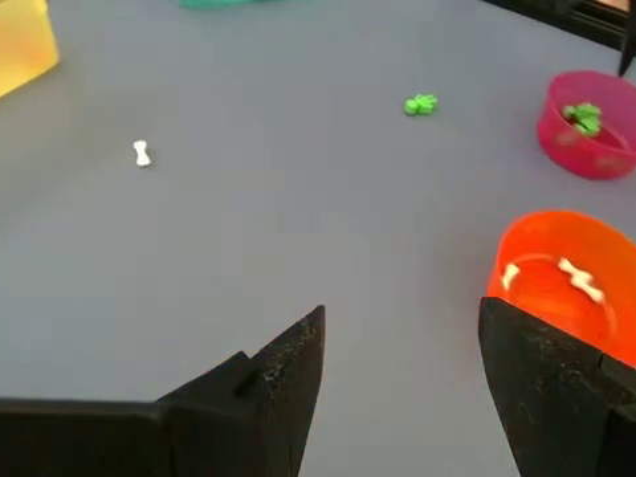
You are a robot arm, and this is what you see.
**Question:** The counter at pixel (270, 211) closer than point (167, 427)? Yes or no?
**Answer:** no

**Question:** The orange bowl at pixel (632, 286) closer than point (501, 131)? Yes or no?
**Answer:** yes

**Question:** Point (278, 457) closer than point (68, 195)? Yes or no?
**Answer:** yes

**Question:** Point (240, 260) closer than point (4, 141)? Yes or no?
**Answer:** yes

